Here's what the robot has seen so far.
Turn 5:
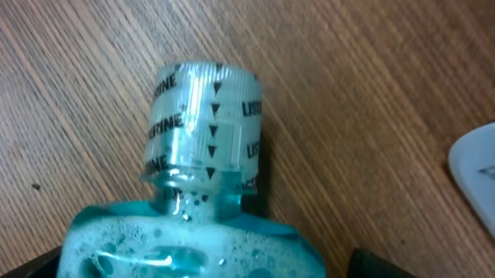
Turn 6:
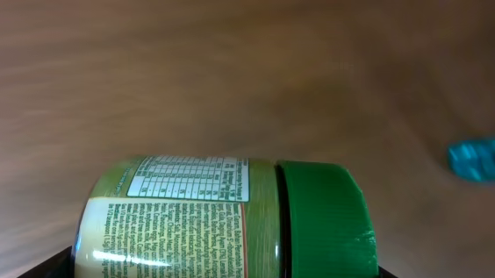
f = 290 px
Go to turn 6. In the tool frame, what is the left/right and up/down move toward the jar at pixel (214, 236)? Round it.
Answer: right: 0 centimeters / up: 2 centimeters
